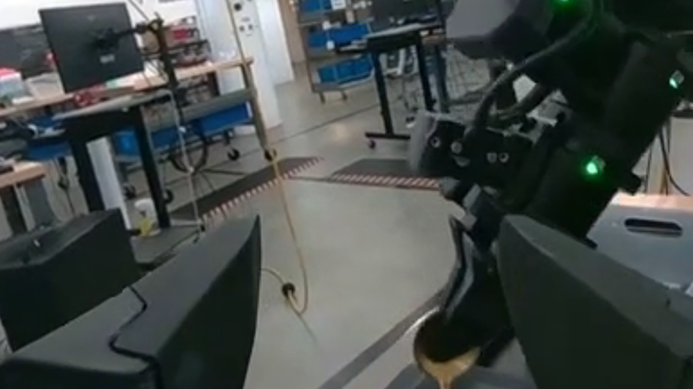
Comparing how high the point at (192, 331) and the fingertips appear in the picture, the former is lower.
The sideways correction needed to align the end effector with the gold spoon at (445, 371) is 5 centimetres to the right.
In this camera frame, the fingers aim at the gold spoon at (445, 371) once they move down.
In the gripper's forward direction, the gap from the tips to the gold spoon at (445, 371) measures 17 centimetres.
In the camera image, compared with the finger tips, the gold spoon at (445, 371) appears lower.
